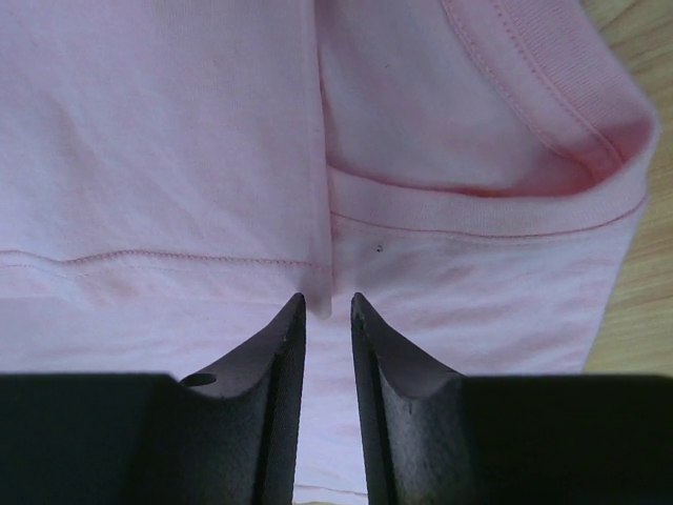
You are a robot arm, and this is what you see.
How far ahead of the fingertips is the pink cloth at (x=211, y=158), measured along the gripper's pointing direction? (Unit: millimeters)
22 mm.
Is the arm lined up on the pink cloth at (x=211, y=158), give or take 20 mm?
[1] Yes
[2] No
2
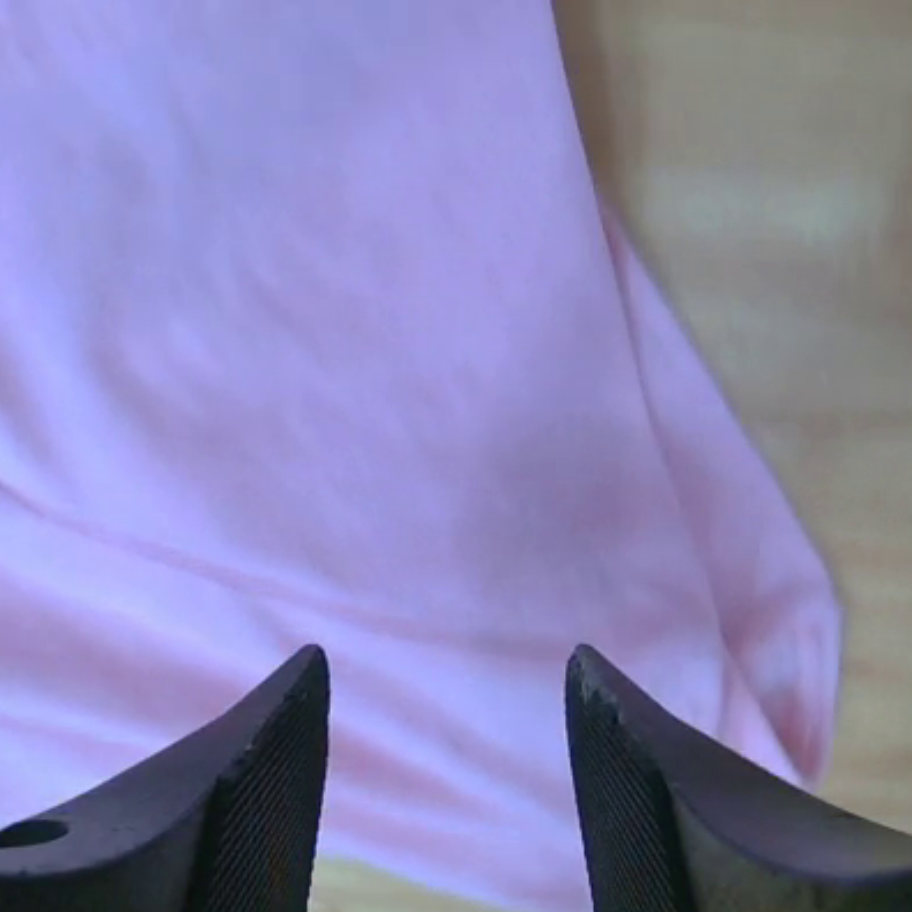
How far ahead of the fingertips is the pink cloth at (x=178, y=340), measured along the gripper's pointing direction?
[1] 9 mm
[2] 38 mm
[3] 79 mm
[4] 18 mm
3
